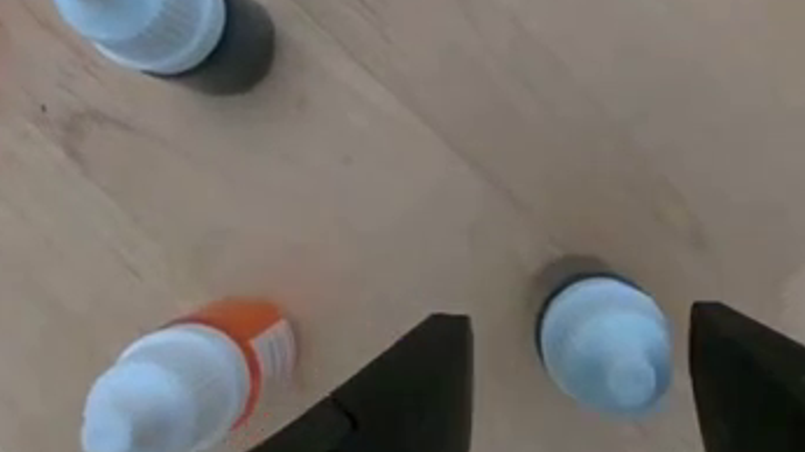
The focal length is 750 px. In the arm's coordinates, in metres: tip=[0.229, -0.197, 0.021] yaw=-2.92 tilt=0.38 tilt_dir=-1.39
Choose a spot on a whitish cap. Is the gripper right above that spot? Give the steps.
Whitish cap: pixel (603, 345)
Spot straight below the gripper: (582, 330)
Gap right in the picture ≈ 0.000 m
Gap up in the picture ≈ 0.001 m
Picture right, in the arm's axes = (cos(yaw), sin(yaw)) = (cos(-2.92), sin(-2.92)) = (-0.976, -0.220)
Picture up, in the arm's axes = (-sin(yaw), cos(yaw)) = (0.220, -0.976)
Move = gap right * picture right + gap up * picture up = 0.000 * (-0.976, -0.220) + 0.001 * (0.220, -0.976) = (0.000, -0.001) m
Goal = tip + move = (0.229, -0.197) + (0.000, -0.001) = (0.229, -0.198) m
Distance to move = sqrt(0.000^2 + (-0.001)^2) = 0.001 m
Lined up (within 0.02 m)? 0.001 < 0.02, so yes
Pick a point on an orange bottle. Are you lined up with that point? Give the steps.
Orange bottle: pixel (180, 390)
Spot straight below the gripper: (582, 330)
Gap right in the picture ≈ -0.051 m
Gap up in the picture ≈ -0.005 m
Picture right, in the arm's axes = (cos(yaw), sin(yaw)) = (cos(-2.92), sin(-2.92)) = (-0.976, -0.220)
Picture up, in the arm's axes = (-sin(yaw), cos(yaw)) = (0.220, -0.976)
Move = gap right * picture right + gap up * picture up = -0.051 * (-0.976, -0.220) + (-0.005) * (0.220, -0.976) = (0.049, 0.016) m
Goal = tip + move = (0.229, -0.197) + (0.049, 0.016) = (0.278, -0.181) m
Distance to move = sqrt(0.049^2 + 0.016^2) = 0.052 m
Lined up (within 0.02 m)? 0.052 >= 0.02, so no
